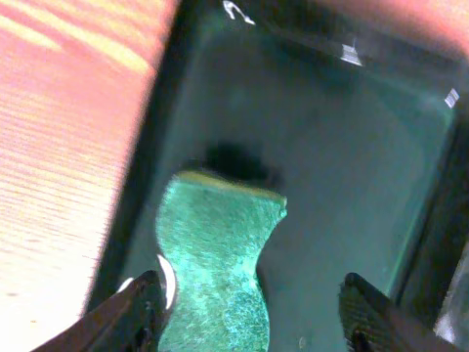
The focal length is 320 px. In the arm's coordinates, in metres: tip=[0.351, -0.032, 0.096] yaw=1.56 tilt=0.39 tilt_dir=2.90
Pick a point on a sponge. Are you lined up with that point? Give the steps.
Sponge: at (215, 245)
Spot straight below the gripper: (236, 229)
Gap right in the picture ~ -0.012 m
Gap up in the picture ~ -0.008 m
Picture right, in the arm's axes = (cos(yaw), sin(yaw)) = (cos(1.56), sin(1.56)) = (0.011, 1.000)
Picture up, in the arm's axes = (-sin(yaw), cos(yaw)) = (-1.000, 0.011)
Move = gap right * picture right + gap up * picture up = -0.012 * (0.011, 1.000) + (-0.008) * (-1.000, 0.011) = (0.008, -0.012) m
Target = tip + move = (0.351, -0.032) + (0.008, -0.012) = (0.359, -0.044) m
Distance to move = sqrt(0.008**2 + (-0.012)**2) = 0.014 m
Lined up (within 0.02 m)? 0.014 < 0.02, so yes
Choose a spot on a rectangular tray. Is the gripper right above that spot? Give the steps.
Rectangular tray: at (347, 157)
Spot straight below the gripper: (236, 229)
Gap right in the picture ~ 0.071 m
Gap up in the picture ~ 0.039 m
Picture right, in the arm's axes = (cos(yaw), sin(yaw)) = (cos(1.56), sin(1.56)) = (0.011, 1.000)
Picture up, in the arm's axes = (-sin(yaw), cos(yaw)) = (-1.000, 0.011)
Move = gap right * picture right + gap up * picture up = 0.071 * (0.011, 1.000) + 0.039 * (-1.000, 0.011) = (-0.038, 0.071) m
Target = tip + move = (0.351, -0.032) + (-0.038, 0.071) = (0.313, 0.039) m
Distance to move = sqrt((-0.038)**2 + 0.071**2) = 0.081 m
Lined up (within 0.02 m)? 0.081 >= 0.02, so no
